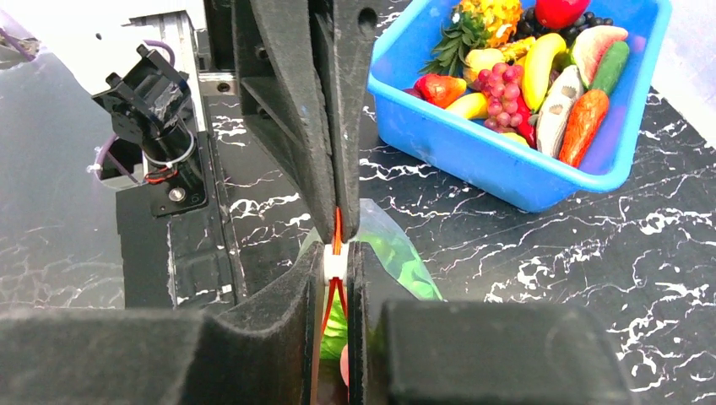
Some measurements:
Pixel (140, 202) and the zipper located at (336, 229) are 16.7 inches apart.
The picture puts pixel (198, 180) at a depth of 18.8 inches.
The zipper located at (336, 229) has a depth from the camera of 5.6 inches.
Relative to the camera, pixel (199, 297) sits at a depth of 16.3 inches.
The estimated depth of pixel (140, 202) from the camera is 18.4 inches.
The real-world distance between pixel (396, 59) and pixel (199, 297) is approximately 14.8 inches.
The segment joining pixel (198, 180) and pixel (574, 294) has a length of 19.1 inches.
